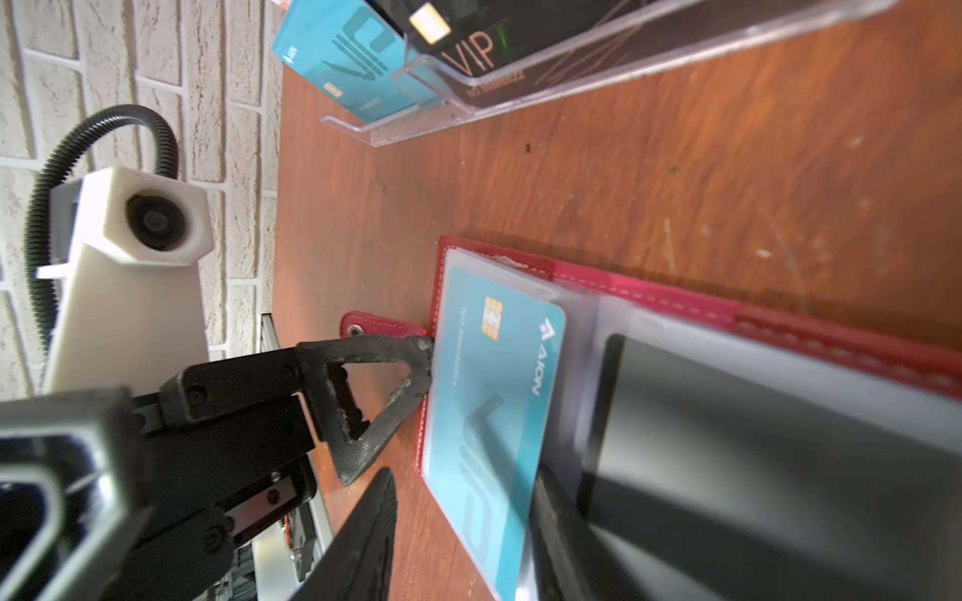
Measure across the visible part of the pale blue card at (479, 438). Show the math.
Physical size ≈ 8.5 cm
Edges: (461, 538), (508, 287)
Apparent size = √((508 - 461)² + (538 - 287)²) = 255 px
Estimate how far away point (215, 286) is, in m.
0.563
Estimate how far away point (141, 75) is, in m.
0.430
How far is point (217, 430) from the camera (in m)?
0.129
